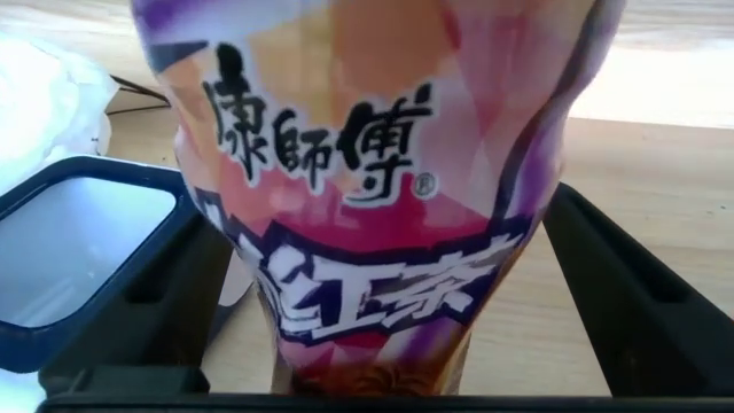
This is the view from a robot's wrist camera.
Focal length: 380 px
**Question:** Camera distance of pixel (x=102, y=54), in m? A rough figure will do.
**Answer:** ~0.47 m

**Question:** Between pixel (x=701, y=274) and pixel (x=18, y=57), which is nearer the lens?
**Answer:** Pixel (x=701, y=274)

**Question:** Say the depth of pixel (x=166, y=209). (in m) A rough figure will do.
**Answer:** ~0.15 m

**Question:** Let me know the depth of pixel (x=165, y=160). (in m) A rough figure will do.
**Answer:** ~0.32 m

